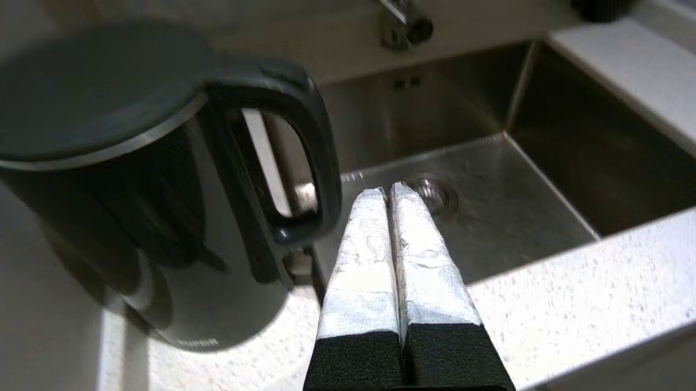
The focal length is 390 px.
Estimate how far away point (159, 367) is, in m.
0.332
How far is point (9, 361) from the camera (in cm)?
21.5
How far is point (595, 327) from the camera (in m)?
0.336
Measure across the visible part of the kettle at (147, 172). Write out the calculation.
Actual size: about 15.1 cm
Edges: (75, 253), (251, 58)
Apparent size = sqrt((251 - 75)^2 + (253 - 58)^2) = 263 px
